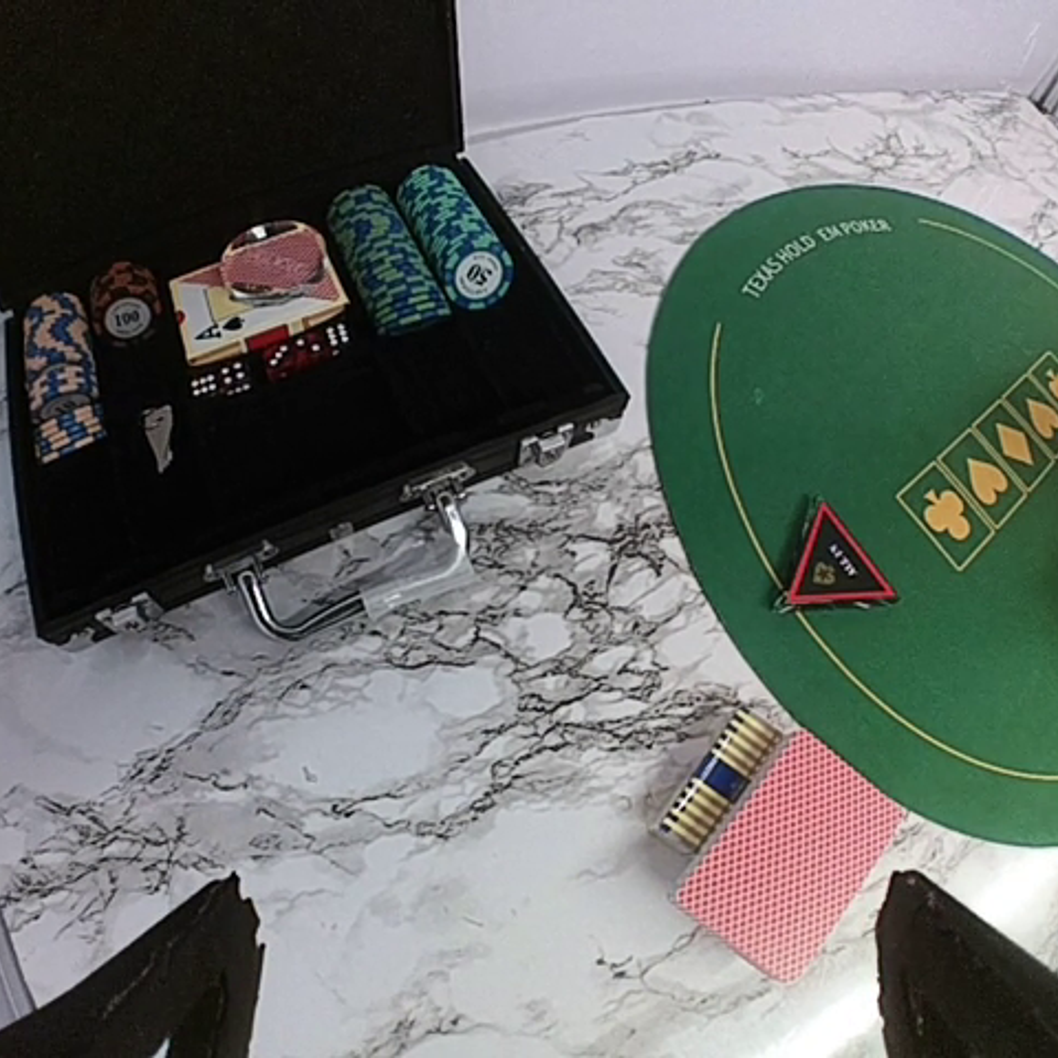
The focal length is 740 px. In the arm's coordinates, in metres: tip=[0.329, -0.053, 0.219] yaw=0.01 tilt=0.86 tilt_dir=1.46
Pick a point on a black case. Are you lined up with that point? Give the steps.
Black case: pixel (100, 133)
Spot straight below the gripper: (503, 885)
Error right in the image: about -0.220 m
Error up in the image: about 0.324 m
Image right, in the arm's axes = (cos(yaw), sin(yaw)) = (cos(0.01), sin(0.01)) = (1.000, 0.010)
Image up, in the arm's axes = (-sin(yaw), cos(yaw)) = (-0.010, 1.000)
Move = error right * image right + error up * image up = -0.220 * (1.000, 0.010) + 0.324 * (-0.010, 1.000) = (-0.223, 0.322) m
Target = tip + move = (0.329, -0.053) + (-0.223, 0.322) = (0.106, 0.269) m
Distance to move = sqrt((-0.223)^2 + 0.322^2) = 0.392 m
Lined up (within 0.02 m)? 0.392 >= 0.02, so no
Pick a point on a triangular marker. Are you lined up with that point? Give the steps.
Triangular marker: pixel (836, 574)
Spot straight below the gripper: (503, 885)
Error right in the image: about 0.161 m
Error up in the image: about 0.138 m
Image right, in the arm's axes = (cos(yaw), sin(yaw)) = (cos(0.01), sin(0.01)) = (1.000, 0.010)
Image up, in the arm's axes = (-sin(yaw), cos(yaw)) = (-0.010, 1.000)
Move = error right * image right + error up * image up = 0.161 * (1.000, 0.010) + 0.138 * (-0.010, 1.000) = (0.160, 0.140) m
Target = tip + move = (0.329, -0.053) + (0.160, 0.140) = (0.489, 0.087) m
Distance to move = sqrt(0.160^2 + 0.140^2) = 0.213 m
Lined up (within 0.02 m)? 0.213 >= 0.02, so no
